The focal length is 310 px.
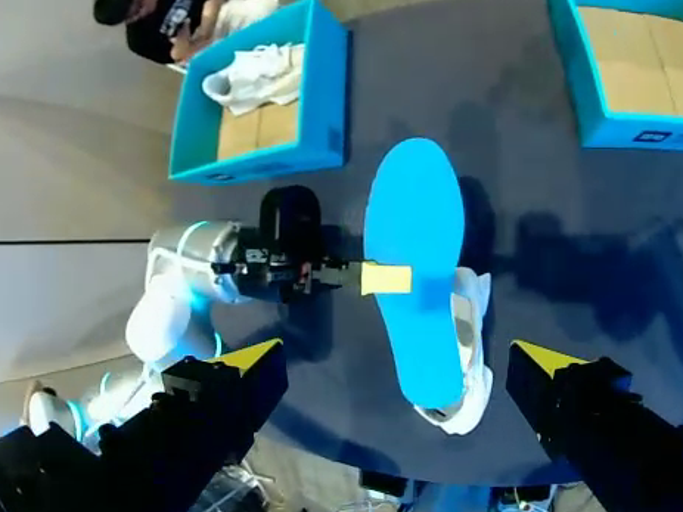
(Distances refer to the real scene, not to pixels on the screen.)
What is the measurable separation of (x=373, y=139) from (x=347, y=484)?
1.929 m

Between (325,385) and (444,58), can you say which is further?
(325,385)

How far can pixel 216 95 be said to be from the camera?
578mm

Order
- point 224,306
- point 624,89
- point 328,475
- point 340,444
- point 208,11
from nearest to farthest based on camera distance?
point 624,89, point 340,444, point 224,306, point 208,11, point 328,475

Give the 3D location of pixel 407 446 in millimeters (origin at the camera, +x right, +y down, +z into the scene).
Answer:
(113, 382, 525)

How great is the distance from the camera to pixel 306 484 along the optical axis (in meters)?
1.723

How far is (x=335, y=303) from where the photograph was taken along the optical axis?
22.59 inches

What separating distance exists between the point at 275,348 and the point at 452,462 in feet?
1.901

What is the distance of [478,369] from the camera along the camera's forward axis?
38.8 centimetres

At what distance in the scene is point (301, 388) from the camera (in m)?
0.632

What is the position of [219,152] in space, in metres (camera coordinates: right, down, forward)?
(-0.318, -0.249, 0.712)

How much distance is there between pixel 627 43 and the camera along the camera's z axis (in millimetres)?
263

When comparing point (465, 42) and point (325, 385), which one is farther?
point (325, 385)

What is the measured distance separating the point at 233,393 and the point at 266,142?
63.5 centimetres

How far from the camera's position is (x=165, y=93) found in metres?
1.497

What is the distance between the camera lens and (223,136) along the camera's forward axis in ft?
2.306

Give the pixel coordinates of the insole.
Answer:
(415, 270)

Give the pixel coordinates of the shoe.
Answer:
(466, 365)

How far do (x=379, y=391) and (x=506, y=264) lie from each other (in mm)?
326
